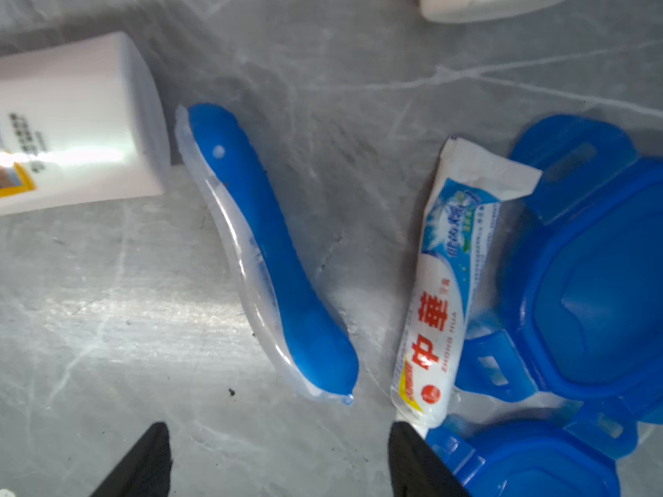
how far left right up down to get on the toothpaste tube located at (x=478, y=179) right: 6.3 cm, up: 5.3 cm
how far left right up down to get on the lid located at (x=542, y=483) right: 11.0 cm, down: 6.6 cm
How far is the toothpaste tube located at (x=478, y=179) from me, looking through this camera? 11.4 cm
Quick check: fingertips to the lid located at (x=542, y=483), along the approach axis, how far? 3.0 cm
